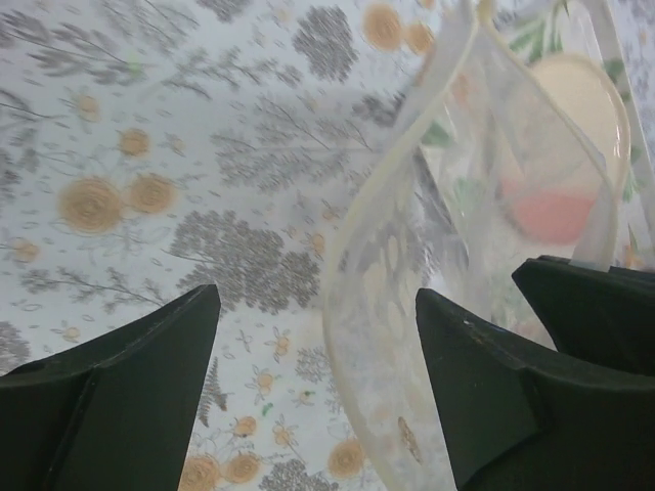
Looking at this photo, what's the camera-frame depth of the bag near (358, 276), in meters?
Approximately 0.380 meters.

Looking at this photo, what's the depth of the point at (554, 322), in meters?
Approximately 0.157 meters.

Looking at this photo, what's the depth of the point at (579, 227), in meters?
Approximately 0.468 meters.

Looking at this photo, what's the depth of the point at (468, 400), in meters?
Approximately 0.099 meters.

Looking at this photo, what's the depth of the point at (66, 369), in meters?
Approximately 0.073 meters.

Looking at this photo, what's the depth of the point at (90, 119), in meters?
Approximately 0.280 meters.

